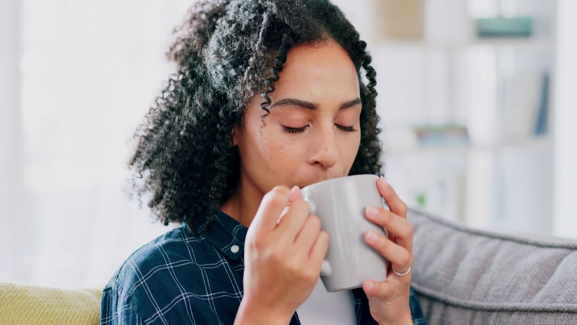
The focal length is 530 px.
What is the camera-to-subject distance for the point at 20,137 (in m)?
2.18

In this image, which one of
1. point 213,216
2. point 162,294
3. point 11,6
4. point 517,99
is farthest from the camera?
point 517,99

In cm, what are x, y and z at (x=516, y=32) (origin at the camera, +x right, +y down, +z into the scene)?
(117, -67, 271)

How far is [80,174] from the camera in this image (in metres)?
2.29

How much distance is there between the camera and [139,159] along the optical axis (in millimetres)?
1087

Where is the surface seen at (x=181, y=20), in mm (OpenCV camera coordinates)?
(-247, -328, 1222)

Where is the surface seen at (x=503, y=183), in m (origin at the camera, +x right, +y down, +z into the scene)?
(1.21, 0.12, 2.97)

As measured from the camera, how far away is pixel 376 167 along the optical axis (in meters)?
1.24

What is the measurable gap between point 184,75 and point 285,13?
0.27 m

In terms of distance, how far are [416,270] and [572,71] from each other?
1.73 metres

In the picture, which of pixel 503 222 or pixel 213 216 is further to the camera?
pixel 503 222

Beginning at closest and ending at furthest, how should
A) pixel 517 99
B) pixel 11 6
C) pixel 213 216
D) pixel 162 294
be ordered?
1. pixel 162 294
2. pixel 213 216
3. pixel 11 6
4. pixel 517 99

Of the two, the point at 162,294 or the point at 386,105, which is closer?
the point at 162,294

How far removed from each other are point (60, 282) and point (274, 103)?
6.16 ft

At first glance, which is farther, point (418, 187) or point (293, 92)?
point (418, 187)

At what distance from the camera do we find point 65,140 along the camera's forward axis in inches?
88.6

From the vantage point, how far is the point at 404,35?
2576mm

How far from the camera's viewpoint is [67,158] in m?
2.25

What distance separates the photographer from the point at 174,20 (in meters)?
2.37

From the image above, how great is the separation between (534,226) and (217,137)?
2548 mm

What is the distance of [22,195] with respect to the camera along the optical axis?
7.30ft

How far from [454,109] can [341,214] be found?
2.40 m

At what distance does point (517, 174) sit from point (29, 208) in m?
2.48
